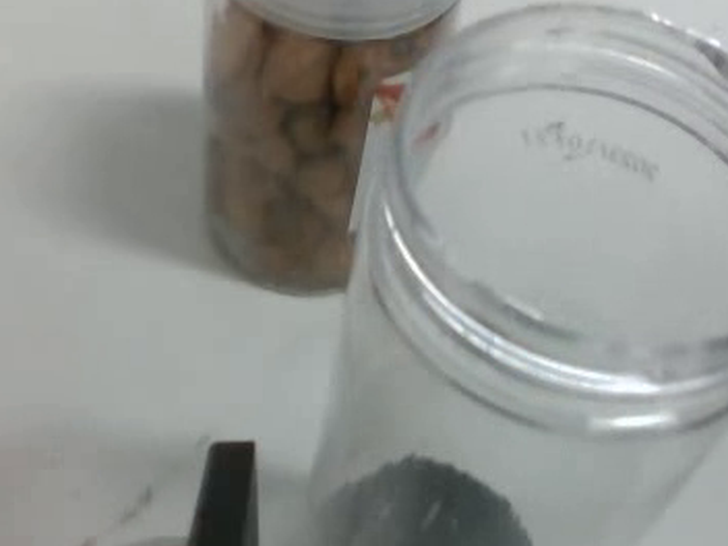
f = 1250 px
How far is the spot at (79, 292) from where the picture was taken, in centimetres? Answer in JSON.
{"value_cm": 36.1}
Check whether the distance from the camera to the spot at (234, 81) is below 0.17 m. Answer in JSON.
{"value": false}
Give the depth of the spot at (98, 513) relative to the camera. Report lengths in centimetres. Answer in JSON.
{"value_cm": 32.2}
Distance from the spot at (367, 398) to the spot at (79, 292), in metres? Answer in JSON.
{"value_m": 0.181}
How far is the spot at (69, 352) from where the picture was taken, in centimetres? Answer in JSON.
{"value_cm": 34.9}
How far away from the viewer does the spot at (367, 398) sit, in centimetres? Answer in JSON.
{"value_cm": 20.0}
